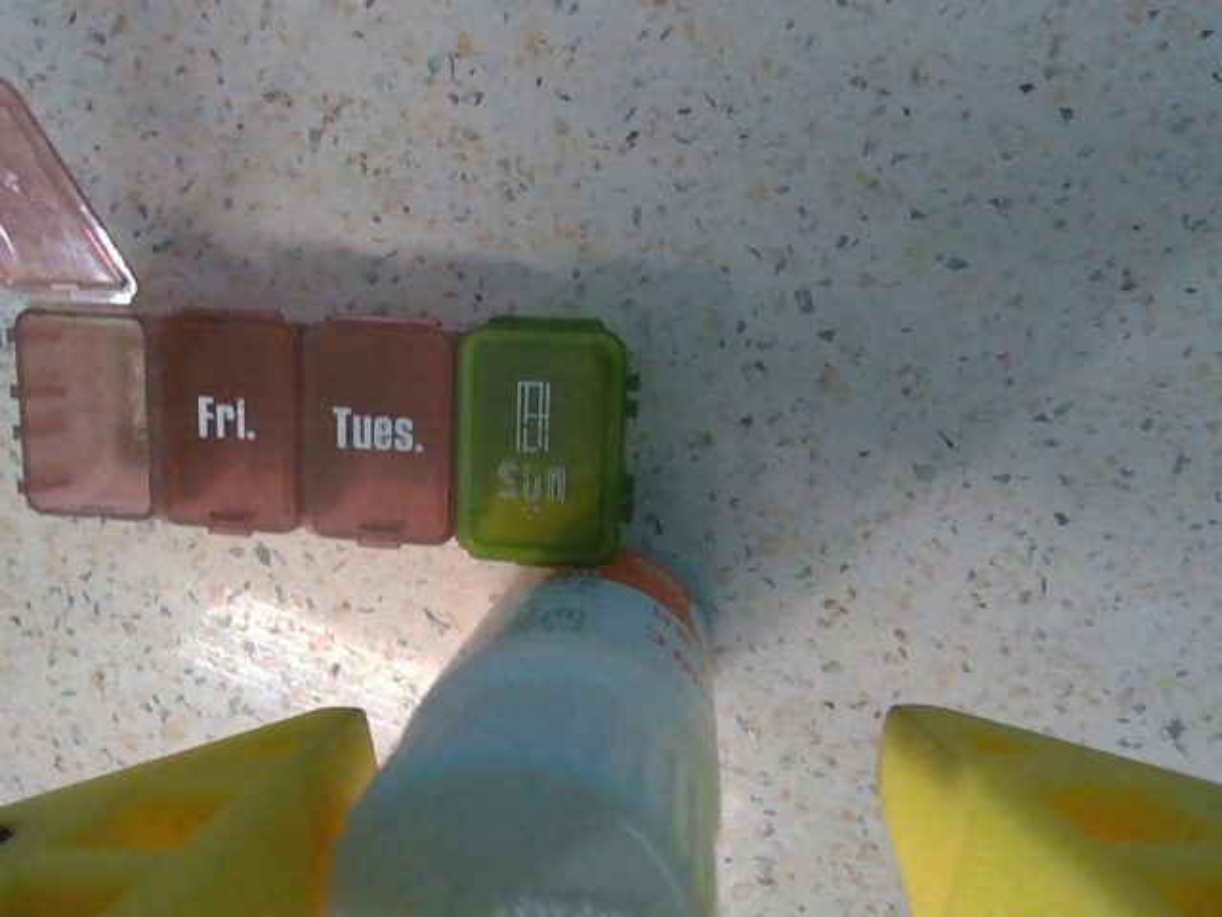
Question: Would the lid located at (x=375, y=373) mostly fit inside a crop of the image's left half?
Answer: yes

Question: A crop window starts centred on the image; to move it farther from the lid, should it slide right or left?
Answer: right

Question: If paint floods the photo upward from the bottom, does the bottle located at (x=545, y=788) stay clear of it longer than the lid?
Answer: no

